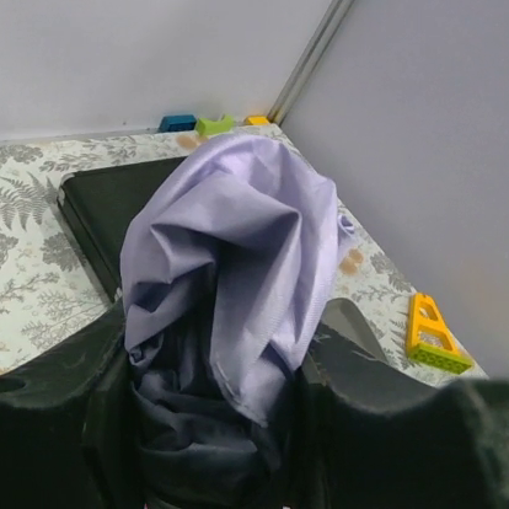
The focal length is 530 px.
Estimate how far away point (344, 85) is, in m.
1.004
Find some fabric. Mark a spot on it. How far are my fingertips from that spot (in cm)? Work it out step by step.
Where the fingertips would meet: pixel (213, 286), depth ≈ 14.9 cm
Fabric: pixel (239, 239), depth ≈ 9.2 cm
Forward = object depth - fingertip depth = 9.2 - 14.9 = -5.7 cm
Right of the fingertips ≈ 0.5 cm
Down from the fingertips ≈ -1.5 cm
Straight-line distance = sqrt(forward^2 + right^2 + down^2) = sqrt((-5.7)^2 + 0.5^2 + (-1.5)^2) = 5.9 cm
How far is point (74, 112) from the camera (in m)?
0.837
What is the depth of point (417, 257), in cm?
95.0
